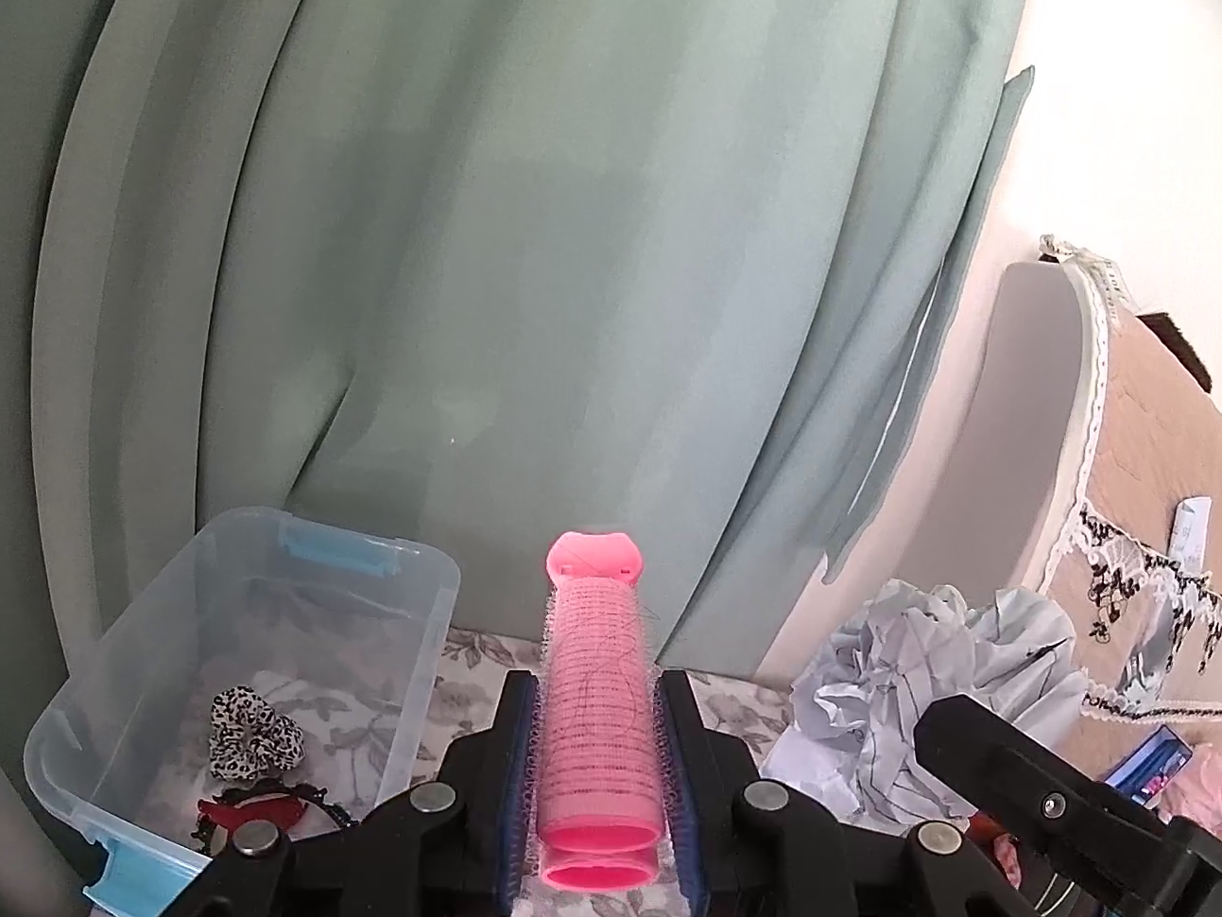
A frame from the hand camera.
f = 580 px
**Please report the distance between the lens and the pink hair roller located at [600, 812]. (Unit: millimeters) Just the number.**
90

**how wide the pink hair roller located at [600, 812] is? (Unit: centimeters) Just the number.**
2.2

